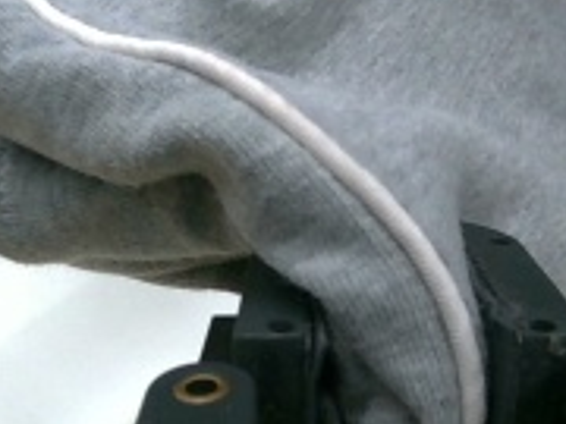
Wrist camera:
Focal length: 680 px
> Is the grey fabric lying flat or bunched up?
Bunched up
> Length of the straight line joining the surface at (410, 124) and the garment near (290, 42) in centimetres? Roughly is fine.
2 centimeters
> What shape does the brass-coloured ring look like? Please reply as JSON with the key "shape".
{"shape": "oval"}
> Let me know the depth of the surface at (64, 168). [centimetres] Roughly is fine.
10 centimeters
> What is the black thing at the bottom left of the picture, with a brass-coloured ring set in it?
Part of the gripper
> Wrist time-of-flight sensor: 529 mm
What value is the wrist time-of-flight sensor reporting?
The wrist time-of-flight sensor is reporting 529 mm.
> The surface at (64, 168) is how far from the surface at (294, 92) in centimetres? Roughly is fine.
4 centimeters
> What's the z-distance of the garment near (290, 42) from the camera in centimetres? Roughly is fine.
10 centimeters
